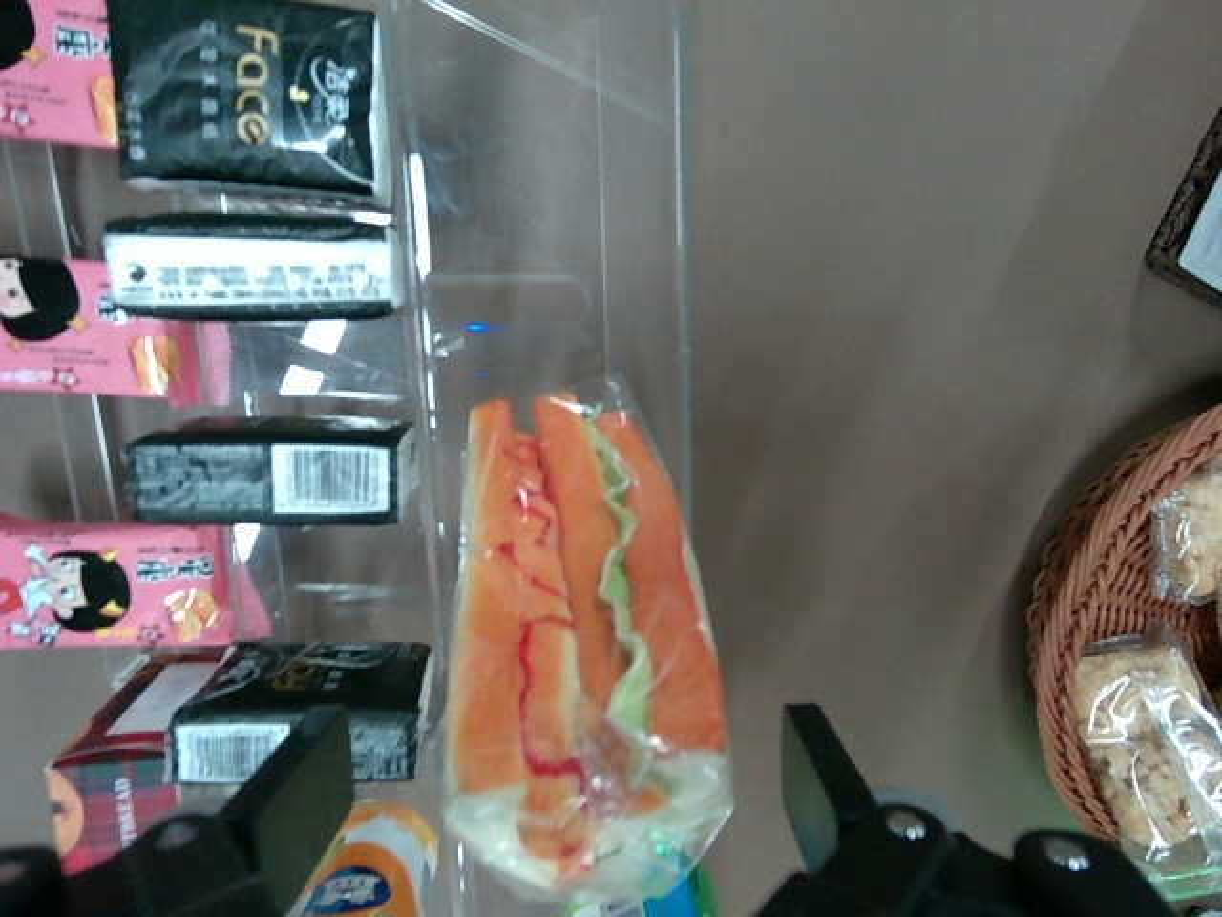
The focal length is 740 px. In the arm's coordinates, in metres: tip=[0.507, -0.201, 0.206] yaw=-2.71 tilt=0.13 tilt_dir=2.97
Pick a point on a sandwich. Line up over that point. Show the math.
Sandwich: at (583, 631)
Spot straight below the gripper: (573, 712)
Gap right in the picture ≈ 0.002 m
Gap up in the picture ≈ 0.024 m
Picture right, in the arm's axes = (cos(yaw), sin(yaw)) = (cos(-2.71), sin(-2.71)) = (-0.908, -0.418)
Picture up, in the arm's axes = (-sin(yaw), cos(yaw)) = (0.418, -0.908)
Move = gap right × picture right + gap up × picture up = 0.002 × (-0.908, -0.418) + 0.024 × (0.418, -0.908) = (0.008, -0.023) m
Target = tip + move = (0.507, -0.201) + (0.008, -0.023) = (0.515, -0.224) m
Distance to move = √(0.008² + (-0.023)²) = 0.024 m
Lined up already (within 0.02 m)? 0.024 ≥ 0.02, so no
